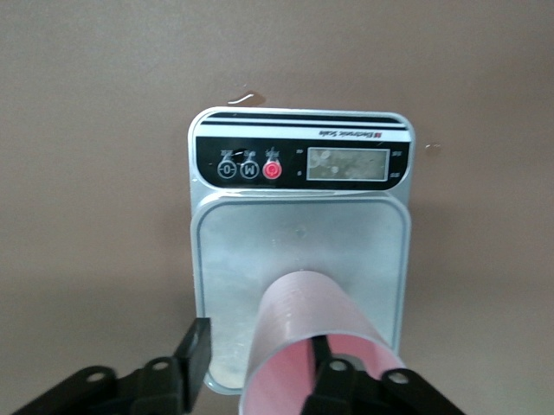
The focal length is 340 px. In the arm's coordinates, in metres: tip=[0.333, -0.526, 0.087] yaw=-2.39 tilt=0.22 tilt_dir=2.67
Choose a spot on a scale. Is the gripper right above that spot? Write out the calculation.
Scale: pixel (299, 189)
Going straight down, the gripper lands at: (258, 337)
Offset right in the picture ≈ 0.029 m
Offset up in the picture ≈ 0.056 m
Picture right, in the arm's axes = (cos(yaw), sin(yaw)) = (cos(-2.39), sin(-2.39)) = (-0.731, -0.683)
Picture up, in the arm's axes = (-sin(yaw), cos(yaw)) = (0.683, -0.731)
Move = offset right · picture right + offset up · picture up = 0.029 · (-0.731, -0.683) + 0.056 · (0.683, -0.731) = (0.017, -0.061) m
New position = tip + move = (0.333, -0.526) + (0.017, -0.061) = (0.350, -0.587) m
Distance to move = √(0.017² + (-0.061)²) = 0.063 m
Lined up (within 0.02 m)? 0.063 ≥ 0.02, so no
